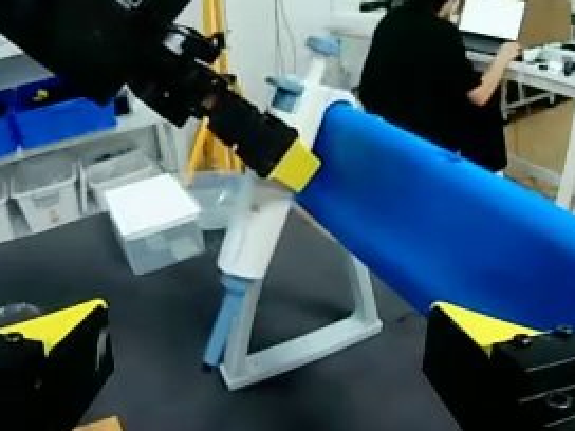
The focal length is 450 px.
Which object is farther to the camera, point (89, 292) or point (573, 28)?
point (573, 28)

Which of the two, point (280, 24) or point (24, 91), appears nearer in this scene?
point (24, 91)

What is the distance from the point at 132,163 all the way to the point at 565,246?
6.873 feet

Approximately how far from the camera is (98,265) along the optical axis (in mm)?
560

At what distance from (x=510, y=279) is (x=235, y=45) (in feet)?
8.050

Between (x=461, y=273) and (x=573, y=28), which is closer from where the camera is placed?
(x=461, y=273)

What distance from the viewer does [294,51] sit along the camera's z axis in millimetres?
2604

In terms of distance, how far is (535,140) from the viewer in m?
2.691

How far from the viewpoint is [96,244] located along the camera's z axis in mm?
600

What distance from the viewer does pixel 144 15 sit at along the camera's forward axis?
0.157 meters

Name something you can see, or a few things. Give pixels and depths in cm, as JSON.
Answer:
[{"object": "pipette", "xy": [246, 241], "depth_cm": 25.9}]

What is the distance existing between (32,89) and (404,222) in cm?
213.8

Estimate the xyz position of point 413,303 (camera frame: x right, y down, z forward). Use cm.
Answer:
(5.6, 4.0, 19.2)

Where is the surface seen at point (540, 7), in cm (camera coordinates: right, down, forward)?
(184.4, -141.7, 257.5)

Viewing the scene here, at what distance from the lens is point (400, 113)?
154.5 cm

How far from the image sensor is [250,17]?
2.336 metres

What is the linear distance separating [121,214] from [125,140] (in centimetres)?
180.9

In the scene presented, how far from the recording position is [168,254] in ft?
1.820
